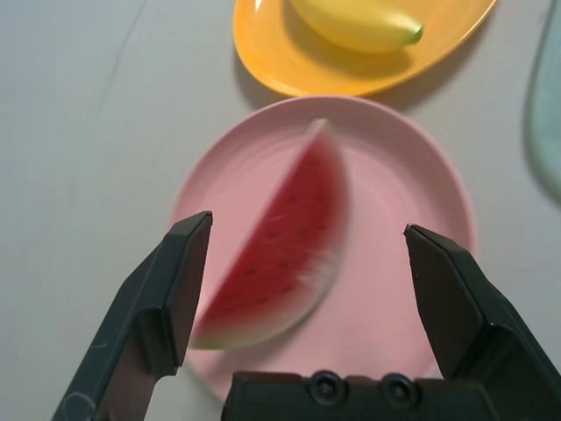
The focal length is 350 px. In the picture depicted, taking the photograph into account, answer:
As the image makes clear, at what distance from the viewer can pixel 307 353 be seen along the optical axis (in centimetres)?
20.9

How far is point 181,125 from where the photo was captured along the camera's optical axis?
11.96 inches

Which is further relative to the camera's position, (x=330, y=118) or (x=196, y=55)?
(x=196, y=55)

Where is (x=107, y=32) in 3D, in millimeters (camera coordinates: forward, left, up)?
(391, 198, 206)

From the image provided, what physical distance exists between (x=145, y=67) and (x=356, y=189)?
25.9cm

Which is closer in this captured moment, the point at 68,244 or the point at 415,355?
the point at 415,355

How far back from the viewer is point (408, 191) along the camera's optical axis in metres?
0.202

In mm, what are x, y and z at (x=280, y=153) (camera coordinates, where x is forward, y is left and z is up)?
(243, 0, 42)

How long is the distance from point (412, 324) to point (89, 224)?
0.297 meters

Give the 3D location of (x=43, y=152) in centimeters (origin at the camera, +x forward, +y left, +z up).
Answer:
(39.9, 27.6, 7.0)

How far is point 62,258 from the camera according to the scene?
0.338 metres

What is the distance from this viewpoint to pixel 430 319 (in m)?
0.104

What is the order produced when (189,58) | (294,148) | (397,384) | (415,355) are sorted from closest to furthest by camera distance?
(397,384) → (415,355) → (294,148) → (189,58)

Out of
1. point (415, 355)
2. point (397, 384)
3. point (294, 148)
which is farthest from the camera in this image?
point (294, 148)

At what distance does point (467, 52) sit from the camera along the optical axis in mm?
208

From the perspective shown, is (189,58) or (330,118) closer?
(330,118)

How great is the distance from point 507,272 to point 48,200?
41.8cm

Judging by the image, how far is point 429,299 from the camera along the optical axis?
105mm

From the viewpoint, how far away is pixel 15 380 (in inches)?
12.90

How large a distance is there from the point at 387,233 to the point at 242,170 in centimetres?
11.4

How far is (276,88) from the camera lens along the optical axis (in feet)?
0.833

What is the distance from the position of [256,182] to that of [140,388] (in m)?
0.182

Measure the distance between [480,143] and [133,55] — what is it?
338mm
